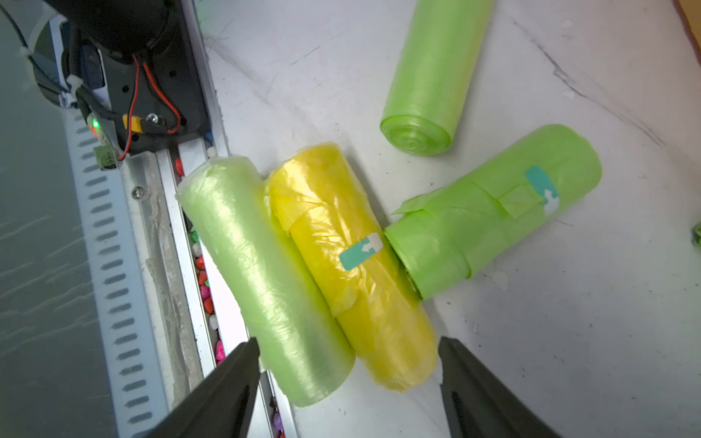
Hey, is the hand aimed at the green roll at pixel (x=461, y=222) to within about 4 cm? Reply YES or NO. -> NO.
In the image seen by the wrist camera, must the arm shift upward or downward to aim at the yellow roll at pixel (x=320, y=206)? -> up
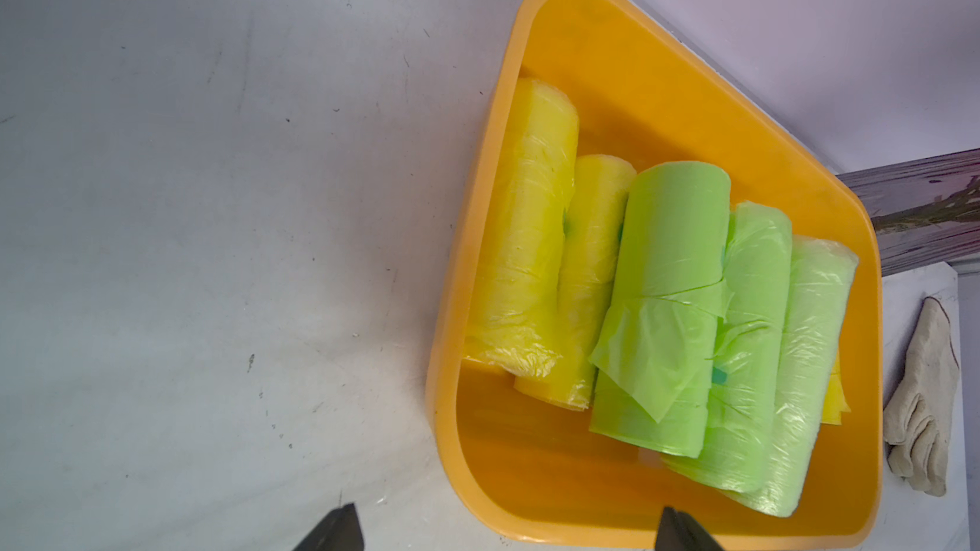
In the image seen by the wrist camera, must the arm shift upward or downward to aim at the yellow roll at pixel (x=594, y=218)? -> up
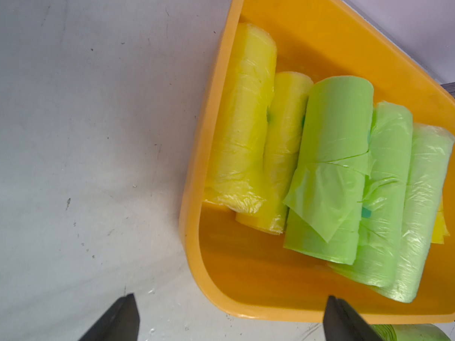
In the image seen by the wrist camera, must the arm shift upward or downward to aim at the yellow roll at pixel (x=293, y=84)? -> up
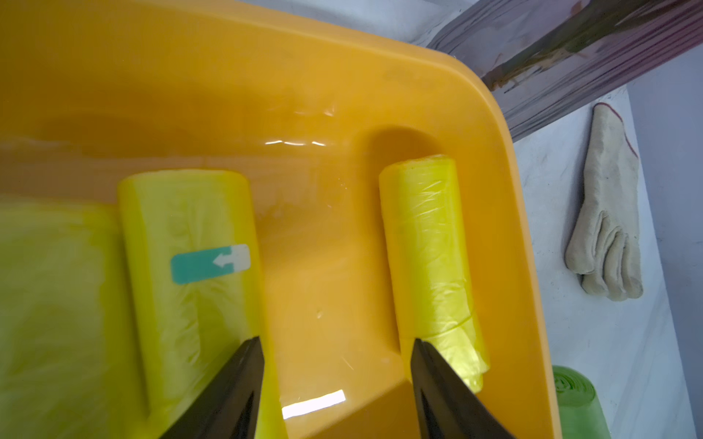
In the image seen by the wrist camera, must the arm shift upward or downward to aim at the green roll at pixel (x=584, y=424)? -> down
